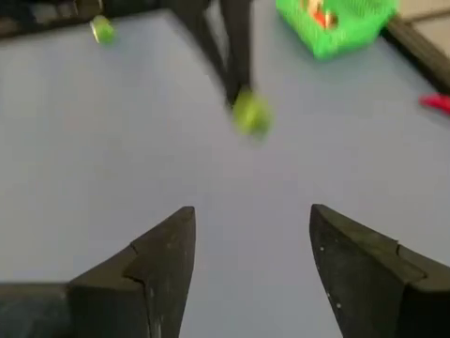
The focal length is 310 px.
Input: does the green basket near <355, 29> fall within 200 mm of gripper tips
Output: no
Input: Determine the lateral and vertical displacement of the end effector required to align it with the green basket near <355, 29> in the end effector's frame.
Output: 163 mm right and 86 mm up
